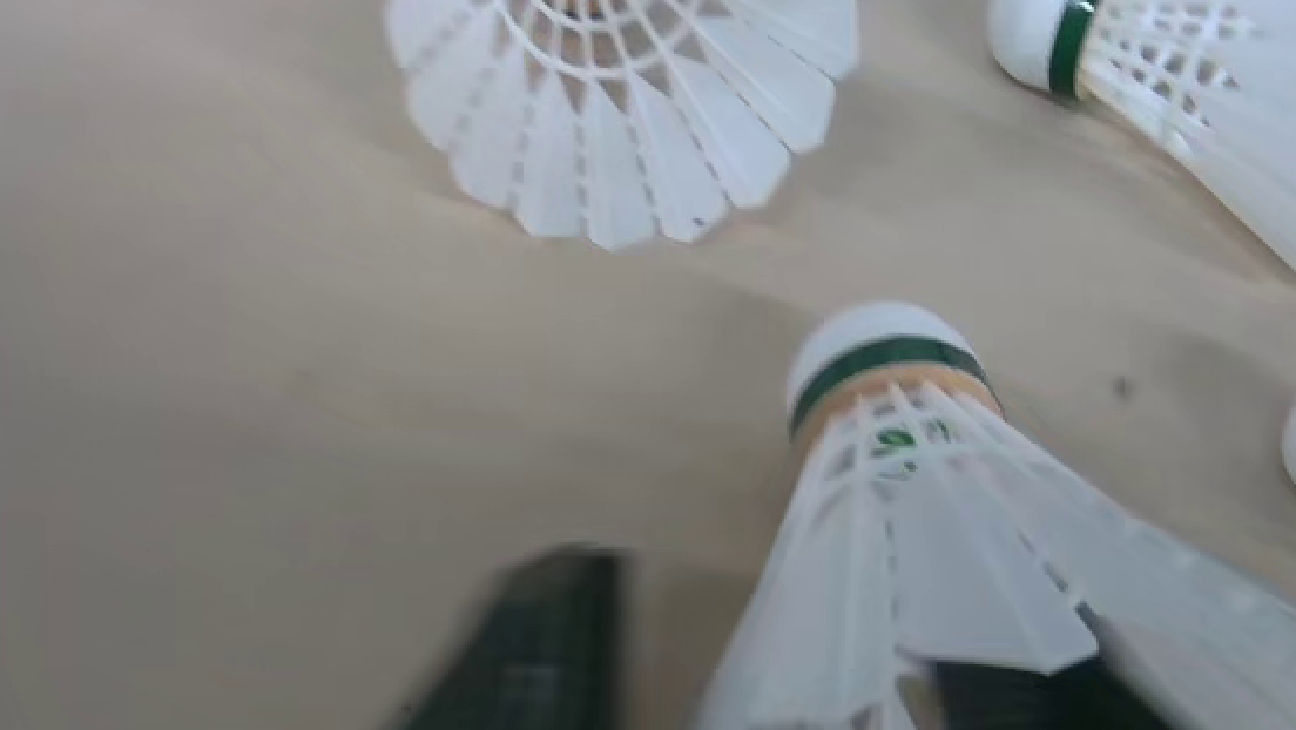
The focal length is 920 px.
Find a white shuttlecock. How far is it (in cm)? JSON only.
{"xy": [618, 76], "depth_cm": 13.5}
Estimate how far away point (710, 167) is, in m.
0.137
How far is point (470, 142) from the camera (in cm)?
13.5
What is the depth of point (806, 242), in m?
0.139
